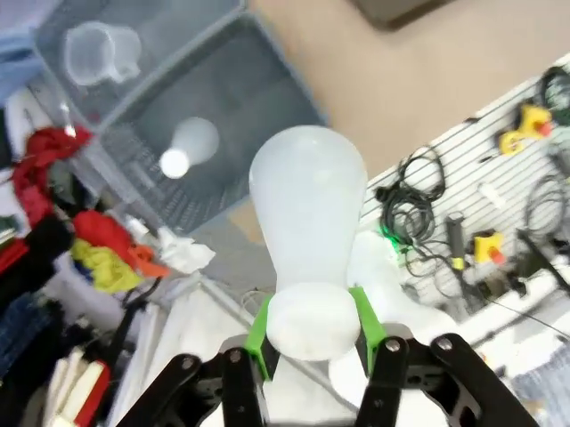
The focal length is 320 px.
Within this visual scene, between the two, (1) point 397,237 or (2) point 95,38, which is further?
(1) point 397,237

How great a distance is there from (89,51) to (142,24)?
0.104 m

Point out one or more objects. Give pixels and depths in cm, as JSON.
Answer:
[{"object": "translucent white conical flask", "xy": [307, 205], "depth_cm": 16.4}]

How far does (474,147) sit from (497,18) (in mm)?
342

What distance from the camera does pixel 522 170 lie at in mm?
723

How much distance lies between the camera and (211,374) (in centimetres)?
10.1

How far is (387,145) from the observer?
56.9cm

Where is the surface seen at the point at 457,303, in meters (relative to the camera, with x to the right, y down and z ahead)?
(0.542, 0.271, 0.914)

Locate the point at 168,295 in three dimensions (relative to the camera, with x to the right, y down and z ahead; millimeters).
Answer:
(-753, 487, 1918)

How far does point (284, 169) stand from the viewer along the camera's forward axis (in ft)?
0.611

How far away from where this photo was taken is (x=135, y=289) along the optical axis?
182.1 centimetres

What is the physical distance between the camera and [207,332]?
5.368 ft

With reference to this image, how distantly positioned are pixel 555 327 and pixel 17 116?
2806mm

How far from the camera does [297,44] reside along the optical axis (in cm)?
48.5

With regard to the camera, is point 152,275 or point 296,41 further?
point 152,275

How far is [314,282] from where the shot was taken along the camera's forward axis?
0.128m

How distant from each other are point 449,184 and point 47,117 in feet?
6.037

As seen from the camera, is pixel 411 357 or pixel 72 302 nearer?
pixel 411 357
